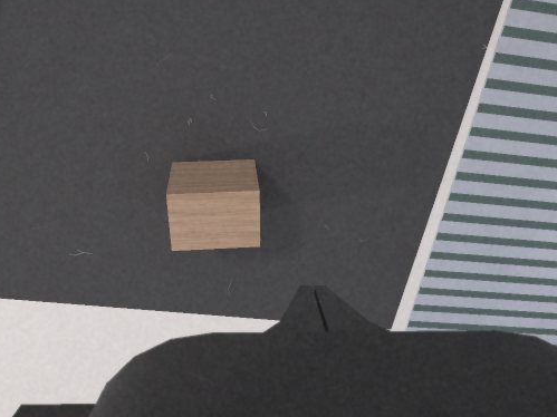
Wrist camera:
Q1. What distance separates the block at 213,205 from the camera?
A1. Roughly 23.5 cm

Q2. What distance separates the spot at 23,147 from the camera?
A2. Roughly 25.1 cm

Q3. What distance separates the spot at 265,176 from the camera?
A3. Roughly 27.1 cm

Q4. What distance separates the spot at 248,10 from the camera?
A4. Roughly 23.4 cm

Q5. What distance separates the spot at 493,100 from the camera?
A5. Roughly 104.0 cm

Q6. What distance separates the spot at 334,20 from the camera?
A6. Roughly 23.9 cm

